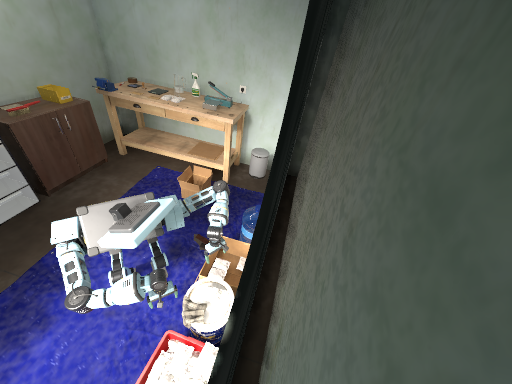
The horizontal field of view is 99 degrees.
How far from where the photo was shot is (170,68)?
2.79 meters

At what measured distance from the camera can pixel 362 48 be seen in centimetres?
85.1

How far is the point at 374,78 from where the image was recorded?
577mm

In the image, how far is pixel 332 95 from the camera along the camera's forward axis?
1.46 meters

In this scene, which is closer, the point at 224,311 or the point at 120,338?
the point at 224,311

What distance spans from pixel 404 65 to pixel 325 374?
1.919ft

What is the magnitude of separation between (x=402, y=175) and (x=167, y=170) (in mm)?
3000

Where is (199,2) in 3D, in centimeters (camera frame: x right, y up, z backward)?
(-60.4, 202.4, -231.4)

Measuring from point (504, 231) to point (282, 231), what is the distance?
2238 millimetres

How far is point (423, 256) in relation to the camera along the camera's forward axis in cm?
22.6

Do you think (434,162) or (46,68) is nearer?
(434,162)

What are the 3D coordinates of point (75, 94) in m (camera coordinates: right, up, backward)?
(-2.223, 1.201, -2.668)

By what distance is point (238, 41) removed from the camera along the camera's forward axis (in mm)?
2431

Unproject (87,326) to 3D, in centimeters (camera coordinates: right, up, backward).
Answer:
(-112.6, -89.9, -144.7)

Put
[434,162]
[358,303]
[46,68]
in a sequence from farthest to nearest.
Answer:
[46,68] > [358,303] > [434,162]

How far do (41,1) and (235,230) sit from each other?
296.5cm

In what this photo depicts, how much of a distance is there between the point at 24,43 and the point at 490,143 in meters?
3.39

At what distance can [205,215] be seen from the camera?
7.801 ft

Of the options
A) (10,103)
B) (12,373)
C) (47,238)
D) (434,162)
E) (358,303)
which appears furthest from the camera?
(10,103)

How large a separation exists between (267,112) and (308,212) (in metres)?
2.03

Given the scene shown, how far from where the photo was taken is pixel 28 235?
1915mm

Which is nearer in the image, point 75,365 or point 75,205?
point 75,365

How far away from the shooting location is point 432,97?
28.6 centimetres
